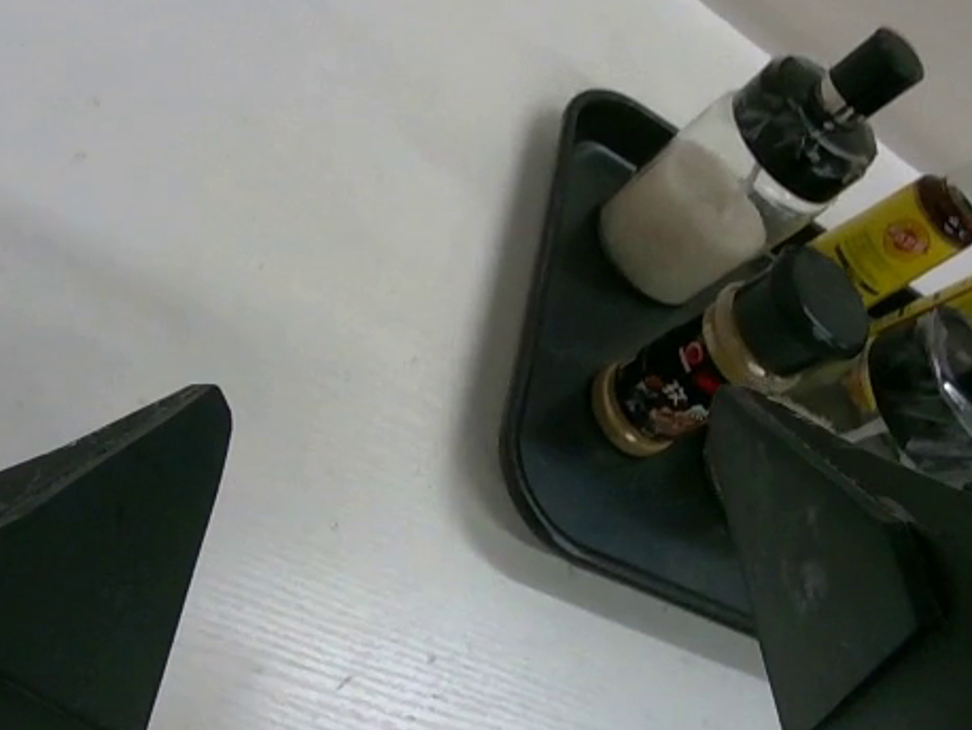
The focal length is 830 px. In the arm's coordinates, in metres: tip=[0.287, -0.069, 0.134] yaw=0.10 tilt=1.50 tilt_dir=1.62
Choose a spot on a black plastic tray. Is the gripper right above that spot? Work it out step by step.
Black plastic tray: at (641, 523)
Spot straight below the gripper: (241, 577)
Error right in the picture: about 0.150 m
Error up in the picture: about 0.043 m
Picture right, in the arm's axes = (cos(yaw), sin(yaw)) = (cos(0.10), sin(0.10)) = (0.995, 0.100)
Picture up, in the arm's axes = (-sin(yaw), cos(yaw)) = (-0.100, 0.995)
Move = error right * picture right + error up * picture up = 0.150 * (0.995, 0.100) + 0.043 * (-0.100, 0.995) = (0.145, 0.058) m
Goal = tip + move = (0.287, -0.069) + (0.145, 0.058) = (0.432, -0.011) m
Distance to move = sqrt(0.145^2 + 0.058^2) = 0.156 m
Lined up (within 0.02 m)? 0.156 >= 0.02, so no
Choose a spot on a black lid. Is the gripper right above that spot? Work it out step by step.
Black lid: at (801, 317)
Spot straight below the gripper: (241, 577)
Error right in the picture: about 0.130 m
Error up in the picture: about 0.074 m
Picture right, in the arm's axes = (cos(yaw), sin(yaw)) = (cos(0.10), sin(0.10)) = (0.995, 0.100)
Picture up, in the arm's axes = (-sin(yaw), cos(yaw)) = (-0.100, 0.995)
Move = error right * picture right + error up * picture up = 0.130 * (0.995, 0.100) + 0.074 * (-0.100, 0.995) = (0.122, 0.087) m
Goal = tip + move = (0.287, -0.069) + (0.122, 0.087) = (0.409, 0.018) m
Distance to move = sqrt(0.122^2 + 0.087^2) = 0.150 m
Lined up (within 0.02 m)? 0.150 >= 0.02, so no
